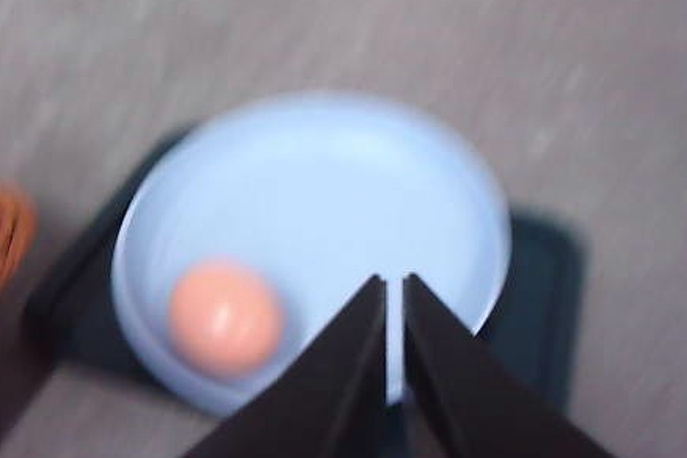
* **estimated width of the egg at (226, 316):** 51mm.
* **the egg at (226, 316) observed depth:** 314mm.
